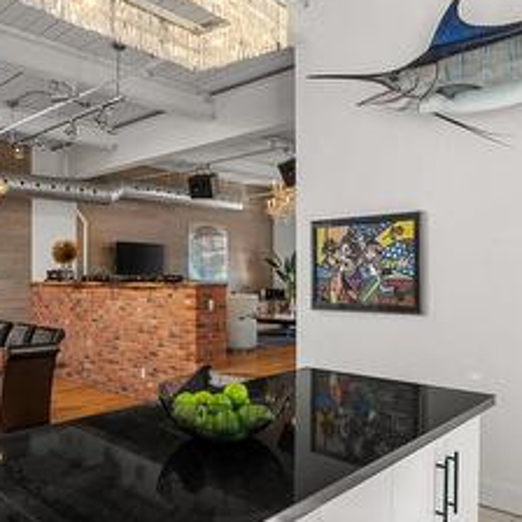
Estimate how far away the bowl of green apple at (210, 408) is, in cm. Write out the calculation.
Endpoints: (180, 428), (247, 383)
Physical span ≈ 22.4 cm
Apparent span = √((247 - 180)² + (428 - 383)²) = 81 px
Focal length ≈ 510 px
Depth = focal length × physical span / apparent span = 510 × 22.4 / 81 = 141.0 cm
